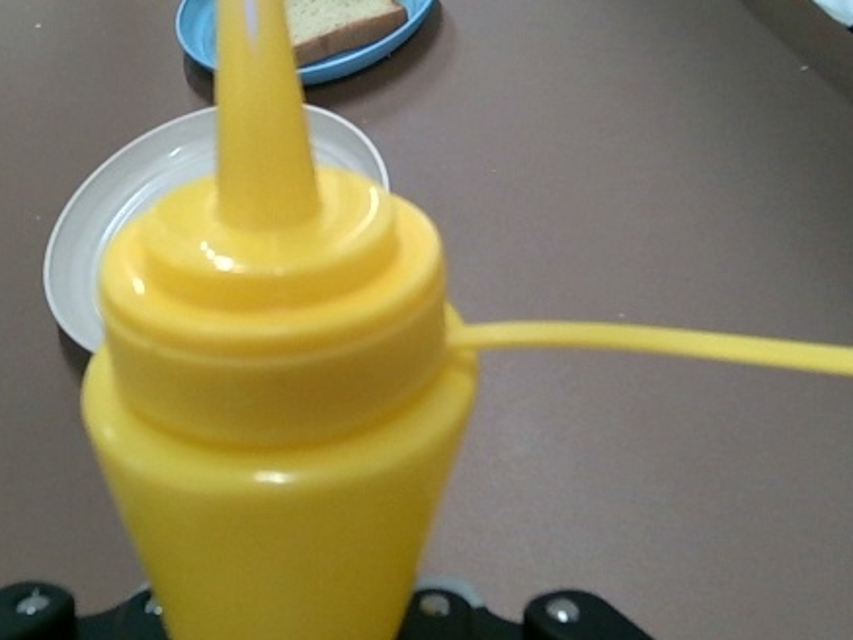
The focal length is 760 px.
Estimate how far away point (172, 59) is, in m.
0.579
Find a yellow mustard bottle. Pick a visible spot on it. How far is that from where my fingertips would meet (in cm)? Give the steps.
Where the fingertips would meet: at (325, 549), depth ≈ 16.4 cm
Yellow mustard bottle: at (278, 389), depth ≈ 6.9 cm
Ahead = object depth − fingertip depth = 6.9 − 16.4 = -9.5 cm
Right of the fingertips ≈ 0.2 cm
Down from the fingertips ≈ -4.9 cm
Straight-line distance = √(ahead² + right² + down²) = √((-9.5)² + 0.2² + (-4.9)²) = 10.7 cm
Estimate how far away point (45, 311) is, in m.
0.436
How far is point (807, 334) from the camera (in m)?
0.347
